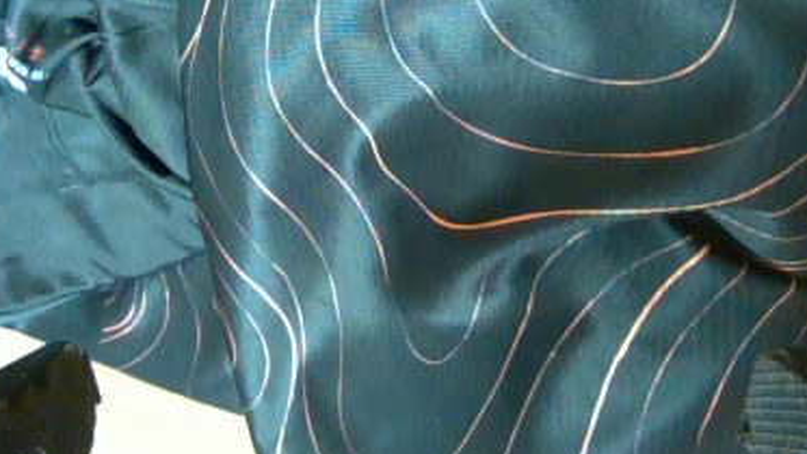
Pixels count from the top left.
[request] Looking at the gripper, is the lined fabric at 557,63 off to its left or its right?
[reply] right
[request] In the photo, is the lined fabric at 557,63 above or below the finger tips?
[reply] above
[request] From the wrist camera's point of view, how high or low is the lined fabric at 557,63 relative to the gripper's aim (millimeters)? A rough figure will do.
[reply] up: 24 mm
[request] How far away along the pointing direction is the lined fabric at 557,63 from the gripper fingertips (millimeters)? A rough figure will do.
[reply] 60 mm
